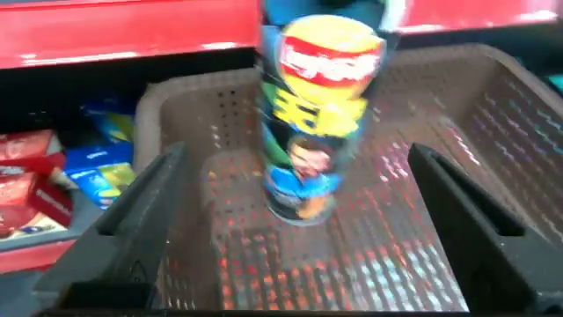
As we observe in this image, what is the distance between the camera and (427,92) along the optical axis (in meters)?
0.319

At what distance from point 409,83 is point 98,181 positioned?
1.572 feet

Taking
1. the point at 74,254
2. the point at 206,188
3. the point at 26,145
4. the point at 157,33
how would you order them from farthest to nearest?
the point at 26,145 > the point at 206,188 > the point at 157,33 > the point at 74,254

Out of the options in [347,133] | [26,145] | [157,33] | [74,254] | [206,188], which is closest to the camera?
[74,254]

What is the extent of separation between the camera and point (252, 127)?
28.8 centimetres

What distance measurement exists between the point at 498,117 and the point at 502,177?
6.3cm

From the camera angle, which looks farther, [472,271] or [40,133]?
[40,133]

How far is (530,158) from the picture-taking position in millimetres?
272

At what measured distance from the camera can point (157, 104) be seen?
0.227 metres

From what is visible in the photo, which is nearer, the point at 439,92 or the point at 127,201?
the point at 127,201

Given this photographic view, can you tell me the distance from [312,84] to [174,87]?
0.153 meters

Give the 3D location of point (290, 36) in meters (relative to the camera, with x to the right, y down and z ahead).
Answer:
(0.004, -0.051, 0.120)

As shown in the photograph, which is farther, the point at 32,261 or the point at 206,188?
the point at 32,261

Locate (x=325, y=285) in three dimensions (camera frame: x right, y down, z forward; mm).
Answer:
(37, 107, 237)

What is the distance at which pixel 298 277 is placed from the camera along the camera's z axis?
24.0 cm

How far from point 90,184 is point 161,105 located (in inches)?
13.07

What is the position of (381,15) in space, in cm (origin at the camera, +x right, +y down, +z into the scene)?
(3.9, -5.4, 10.9)

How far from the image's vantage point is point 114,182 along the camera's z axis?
0.476 meters

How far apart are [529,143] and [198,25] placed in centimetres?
32.0

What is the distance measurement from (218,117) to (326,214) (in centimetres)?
13.5

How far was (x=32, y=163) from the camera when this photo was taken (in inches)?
18.38

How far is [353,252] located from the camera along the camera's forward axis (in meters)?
0.253

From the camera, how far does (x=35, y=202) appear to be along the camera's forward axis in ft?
1.465
